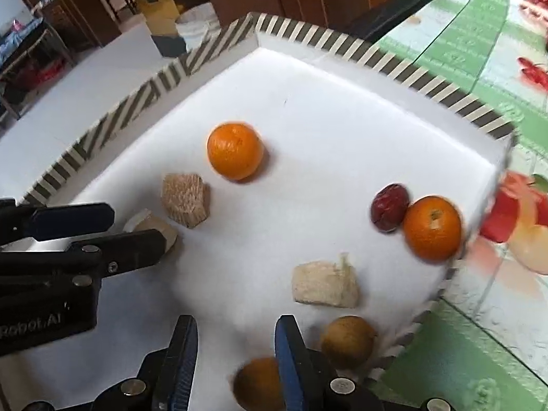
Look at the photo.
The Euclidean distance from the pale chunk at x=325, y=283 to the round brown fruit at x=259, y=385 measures 5.1 centimetres.
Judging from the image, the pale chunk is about 3.0 centimetres long.
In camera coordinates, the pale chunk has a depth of 13.0 centimetres.
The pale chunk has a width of 2.0 centimetres.
